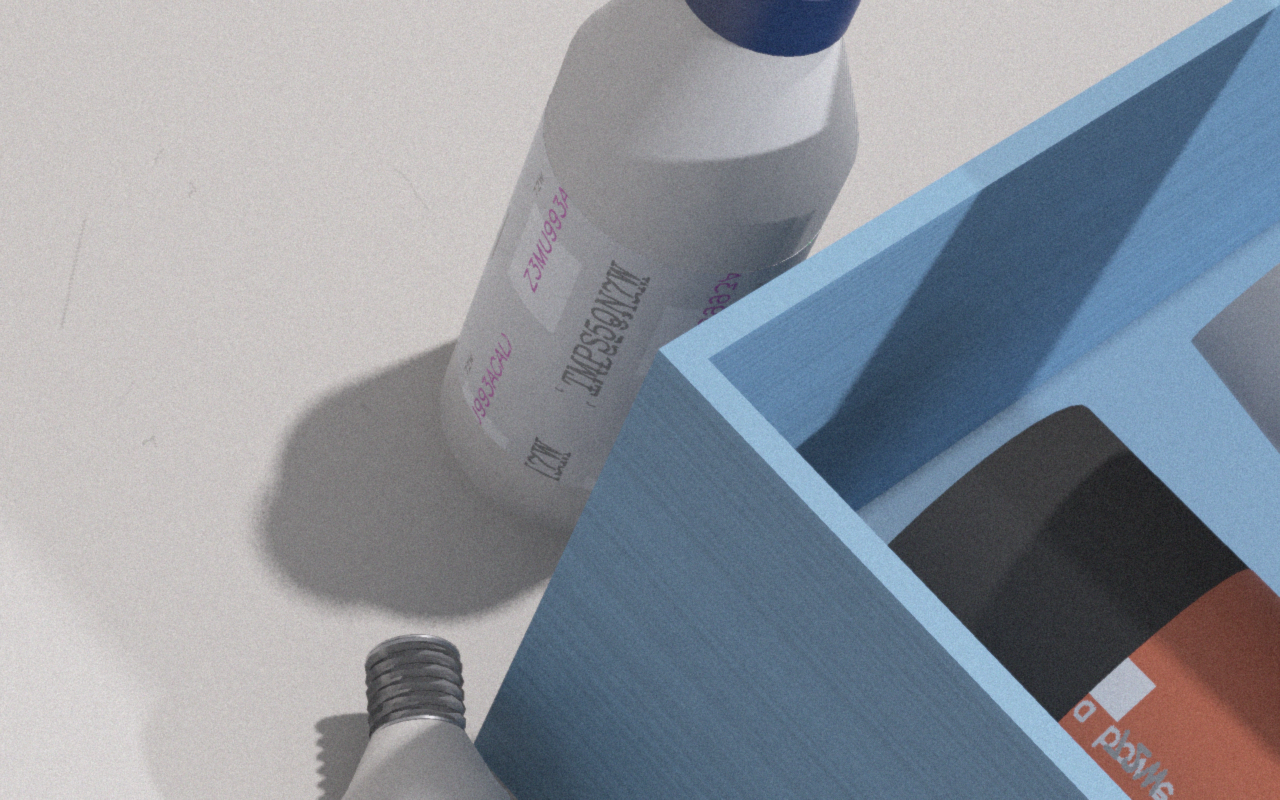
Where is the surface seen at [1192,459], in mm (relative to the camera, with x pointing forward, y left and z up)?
(601, -113, -12)

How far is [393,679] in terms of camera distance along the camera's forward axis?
49.8 cm

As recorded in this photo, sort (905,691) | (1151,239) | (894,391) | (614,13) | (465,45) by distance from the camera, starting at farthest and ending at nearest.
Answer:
(465,45) → (1151,239) → (894,391) → (614,13) → (905,691)

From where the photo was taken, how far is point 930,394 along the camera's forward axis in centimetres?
54.1

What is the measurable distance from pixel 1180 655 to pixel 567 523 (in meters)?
0.127

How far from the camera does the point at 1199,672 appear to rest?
18.59 inches

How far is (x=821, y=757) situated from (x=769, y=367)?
60 mm

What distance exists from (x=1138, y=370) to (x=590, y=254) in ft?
0.536

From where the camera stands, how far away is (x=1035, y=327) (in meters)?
0.560

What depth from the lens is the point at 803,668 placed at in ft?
1.429

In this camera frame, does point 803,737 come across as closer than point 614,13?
Yes

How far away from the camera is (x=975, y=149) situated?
2.100 feet

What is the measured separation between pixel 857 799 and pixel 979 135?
23.8cm

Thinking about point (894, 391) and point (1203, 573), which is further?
point (894, 391)

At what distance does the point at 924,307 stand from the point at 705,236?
0.131 ft

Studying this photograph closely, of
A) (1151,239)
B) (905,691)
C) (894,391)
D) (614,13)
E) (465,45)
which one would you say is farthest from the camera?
(465,45)

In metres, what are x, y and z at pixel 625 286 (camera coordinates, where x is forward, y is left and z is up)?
(0.495, 0.002, 0.019)

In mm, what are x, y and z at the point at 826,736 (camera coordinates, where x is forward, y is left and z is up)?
(439, -28, -50)

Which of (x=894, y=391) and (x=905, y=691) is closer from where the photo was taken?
(x=905, y=691)

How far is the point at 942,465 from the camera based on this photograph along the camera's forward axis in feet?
1.909

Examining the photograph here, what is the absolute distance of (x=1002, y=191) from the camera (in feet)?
1.550

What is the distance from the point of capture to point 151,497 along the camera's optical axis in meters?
0.531

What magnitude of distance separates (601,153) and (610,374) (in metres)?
0.049
